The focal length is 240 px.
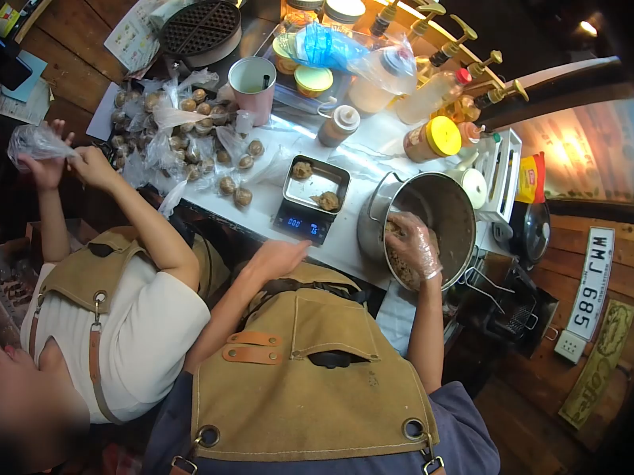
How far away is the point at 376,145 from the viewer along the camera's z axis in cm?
61.6

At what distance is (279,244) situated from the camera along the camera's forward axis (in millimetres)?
507

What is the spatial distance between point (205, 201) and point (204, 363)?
16.64 inches

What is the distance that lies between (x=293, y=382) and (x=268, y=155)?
0.494m

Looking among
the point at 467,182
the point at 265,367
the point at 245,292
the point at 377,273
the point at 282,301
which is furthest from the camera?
the point at 377,273

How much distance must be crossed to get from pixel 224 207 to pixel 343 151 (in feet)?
1.097

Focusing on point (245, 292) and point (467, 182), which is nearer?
point (245, 292)

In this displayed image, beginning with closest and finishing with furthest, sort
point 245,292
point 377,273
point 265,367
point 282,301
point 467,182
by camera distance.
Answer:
point 265,367
point 282,301
point 245,292
point 467,182
point 377,273

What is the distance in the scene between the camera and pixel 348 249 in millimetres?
635

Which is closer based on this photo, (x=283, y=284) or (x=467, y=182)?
(x=283, y=284)

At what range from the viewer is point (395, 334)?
26.72 inches

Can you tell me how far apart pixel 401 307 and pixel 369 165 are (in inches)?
16.47

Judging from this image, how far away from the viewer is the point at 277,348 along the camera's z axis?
26.5 centimetres

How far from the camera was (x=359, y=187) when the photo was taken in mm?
617

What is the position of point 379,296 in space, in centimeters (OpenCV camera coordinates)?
(17.7, 16.4, 65.2)

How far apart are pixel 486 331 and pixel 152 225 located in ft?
2.448

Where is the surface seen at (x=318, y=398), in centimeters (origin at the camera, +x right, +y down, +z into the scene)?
(0.5, 15.5, 19.8)

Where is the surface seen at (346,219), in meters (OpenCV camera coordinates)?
(0.076, -0.046, 0.619)

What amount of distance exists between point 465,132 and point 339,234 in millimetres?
433

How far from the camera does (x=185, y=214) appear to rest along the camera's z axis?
127.8 cm

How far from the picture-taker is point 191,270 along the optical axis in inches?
14.58

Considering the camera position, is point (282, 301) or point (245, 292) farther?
point (245, 292)

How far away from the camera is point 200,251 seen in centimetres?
57.5
